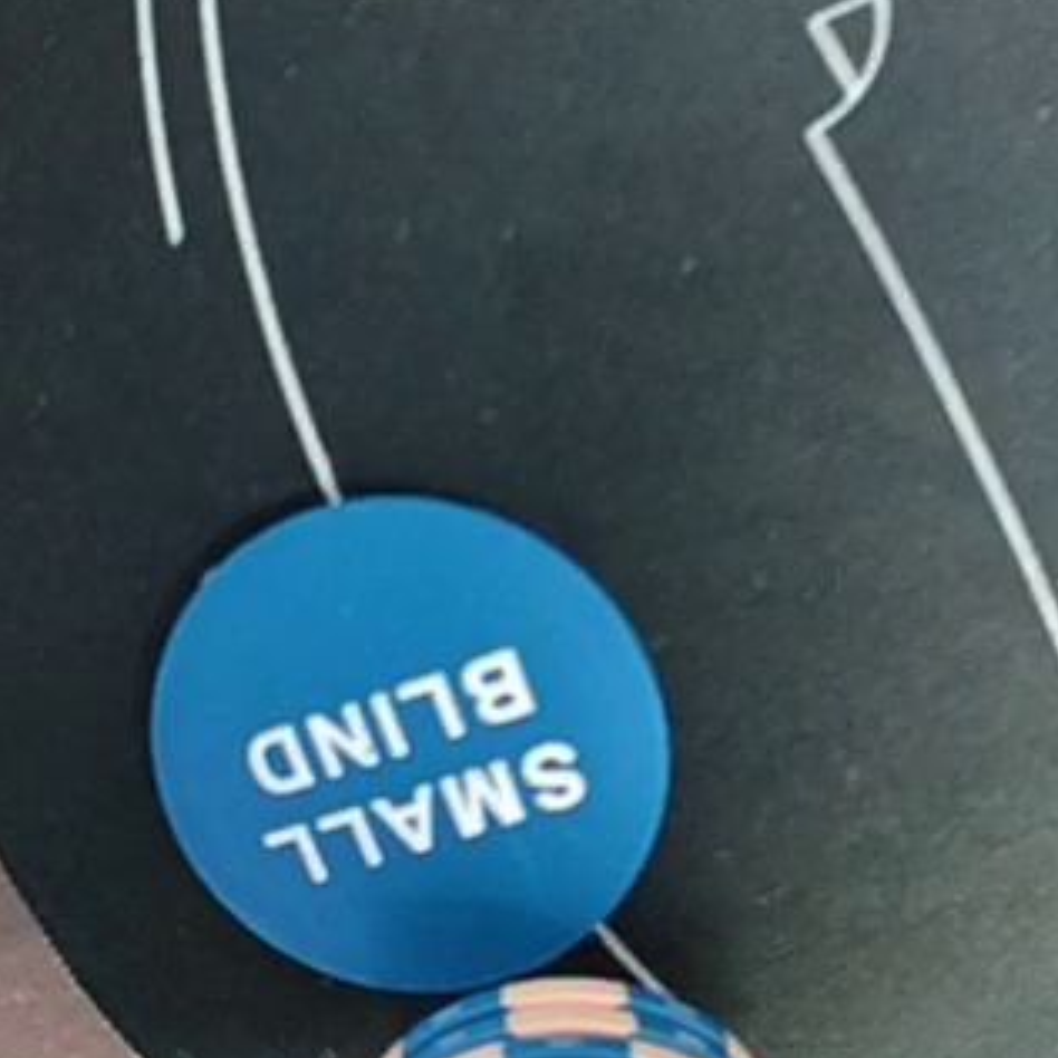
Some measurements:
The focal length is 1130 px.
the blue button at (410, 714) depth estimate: 10.1 cm.
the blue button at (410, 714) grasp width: 4.9 cm.
